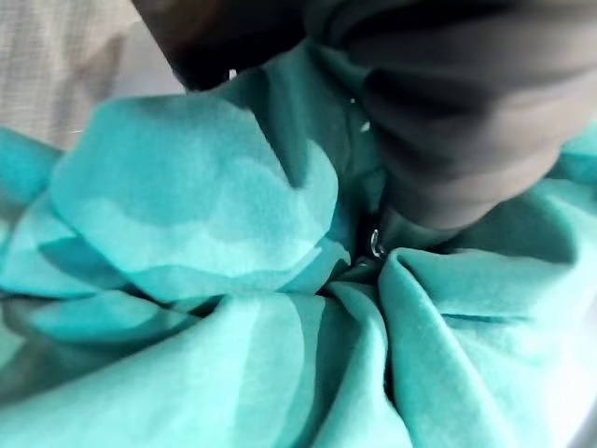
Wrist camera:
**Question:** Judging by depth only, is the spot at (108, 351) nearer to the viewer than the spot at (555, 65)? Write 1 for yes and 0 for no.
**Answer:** 0

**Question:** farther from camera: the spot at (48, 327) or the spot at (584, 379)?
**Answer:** the spot at (584, 379)

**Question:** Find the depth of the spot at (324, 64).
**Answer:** about 7.5 cm

